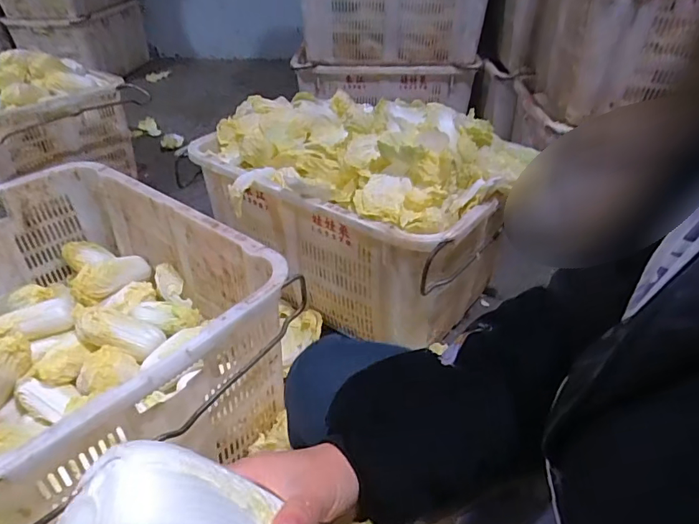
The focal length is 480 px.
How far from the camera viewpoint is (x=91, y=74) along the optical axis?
1.496 meters

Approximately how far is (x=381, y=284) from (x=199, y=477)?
672 mm

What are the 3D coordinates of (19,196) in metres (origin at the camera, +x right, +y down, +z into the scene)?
(-0.671, -0.132, 0.981)

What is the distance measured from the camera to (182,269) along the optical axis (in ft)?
3.173

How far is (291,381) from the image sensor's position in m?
0.476

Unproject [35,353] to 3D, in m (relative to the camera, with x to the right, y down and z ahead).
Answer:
(-0.592, 0.173, 0.912)

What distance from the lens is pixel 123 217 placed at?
102.2cm

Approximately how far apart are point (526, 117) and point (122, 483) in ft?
4.620

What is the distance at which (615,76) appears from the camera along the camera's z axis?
1085mm

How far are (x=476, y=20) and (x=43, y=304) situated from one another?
1580 millimetres

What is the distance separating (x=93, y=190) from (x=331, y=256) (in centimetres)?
54.2

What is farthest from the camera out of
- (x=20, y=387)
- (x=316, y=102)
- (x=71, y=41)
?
(x=71, y=41)

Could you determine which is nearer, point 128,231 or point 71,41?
point 128,231

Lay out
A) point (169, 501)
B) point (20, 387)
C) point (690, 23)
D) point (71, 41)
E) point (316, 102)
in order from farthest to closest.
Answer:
point (71, 41) → point (316, 102) → point (690, 23) → point (20, 387) → point (169, 501)

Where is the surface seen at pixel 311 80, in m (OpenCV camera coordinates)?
(-0.131, -0.623, 1.658)

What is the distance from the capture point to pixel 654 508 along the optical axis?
0.195 meters

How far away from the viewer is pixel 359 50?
5.119 feet

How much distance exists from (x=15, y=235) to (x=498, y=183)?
0.980 m

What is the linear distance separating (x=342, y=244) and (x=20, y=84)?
42.95 inches

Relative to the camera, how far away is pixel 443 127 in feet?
3.276

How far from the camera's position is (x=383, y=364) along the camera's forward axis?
362 millimetres

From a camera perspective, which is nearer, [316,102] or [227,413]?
[227,413]
